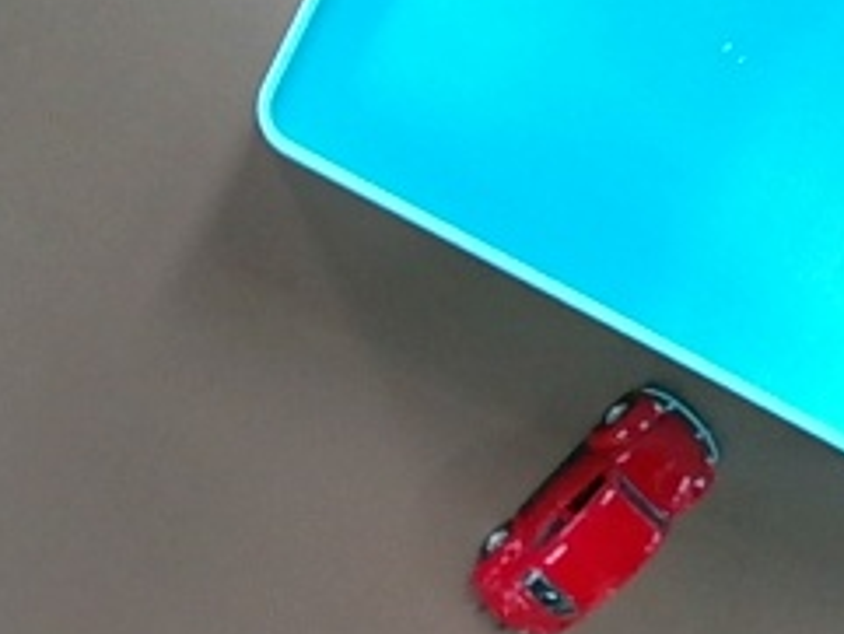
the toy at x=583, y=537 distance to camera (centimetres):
42.6
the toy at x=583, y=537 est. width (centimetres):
4.0
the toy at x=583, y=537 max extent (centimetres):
9.3
